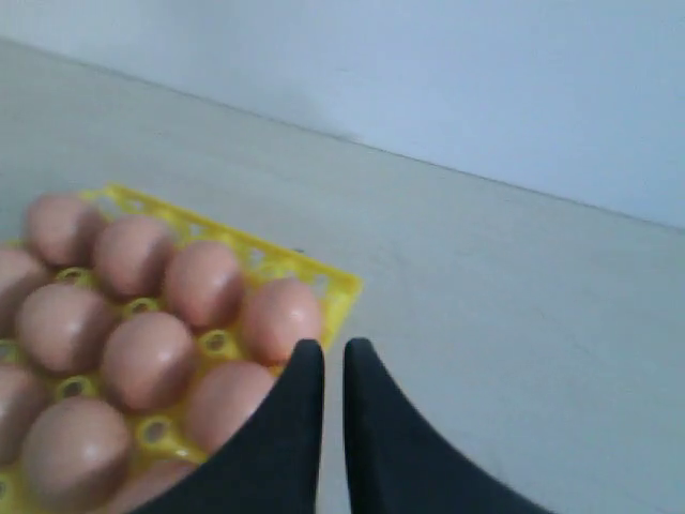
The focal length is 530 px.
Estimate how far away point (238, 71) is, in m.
0.452
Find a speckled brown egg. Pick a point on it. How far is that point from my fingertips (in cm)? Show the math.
Where the fingertips would meet: pixel (338, 374), depth: about 12.0 cm
Speckled brown egg: pixel (134, 248), depth: about 28.3 cm
Ahead = object depth - fingertip depth = 28.3 - 12.0 = 16.3 cm
Right of the fingertips: about -11.0 cm
Down from the fingertips: about -2.4 cm
Distance = sqrt(ahead^2 + right^2 + down^2) = sqrt(16.3^2 + (-11.0)^2 + (-2.4)^2) = 19.8 cm
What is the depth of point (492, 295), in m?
0.356
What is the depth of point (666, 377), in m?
0.320
